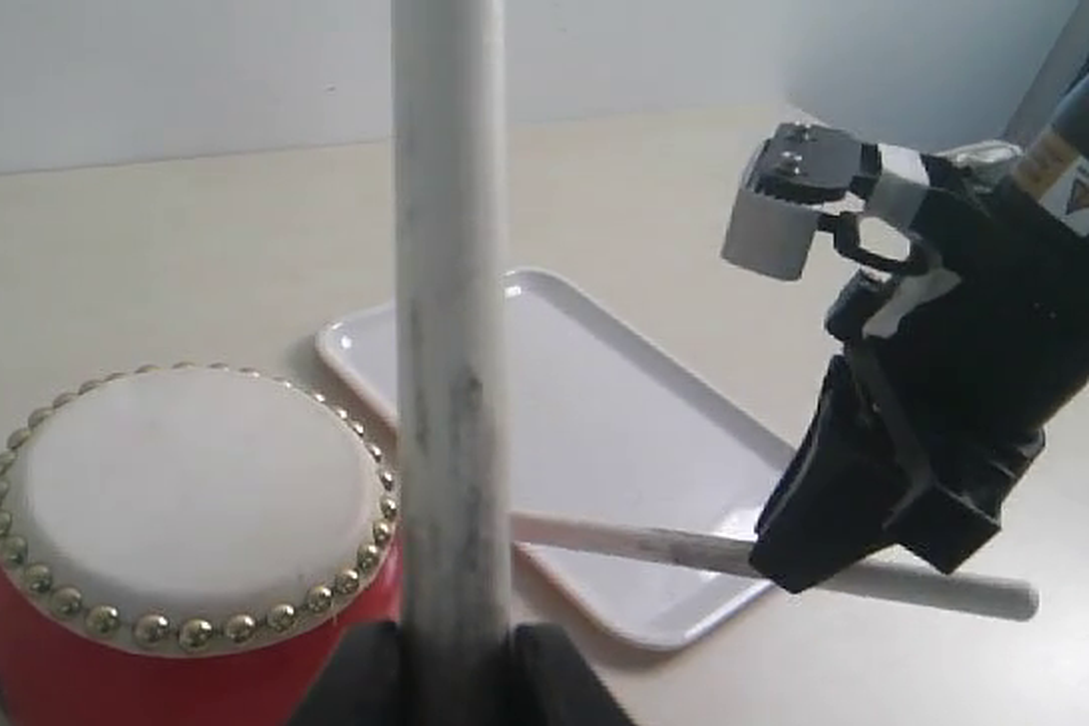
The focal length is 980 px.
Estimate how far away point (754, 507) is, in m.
0.510
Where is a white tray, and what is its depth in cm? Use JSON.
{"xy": [621, 439], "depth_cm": 53.2}
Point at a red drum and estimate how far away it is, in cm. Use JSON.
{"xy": [182, 539], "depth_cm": 28.1}
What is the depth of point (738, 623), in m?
0.448
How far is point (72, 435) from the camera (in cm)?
30.3
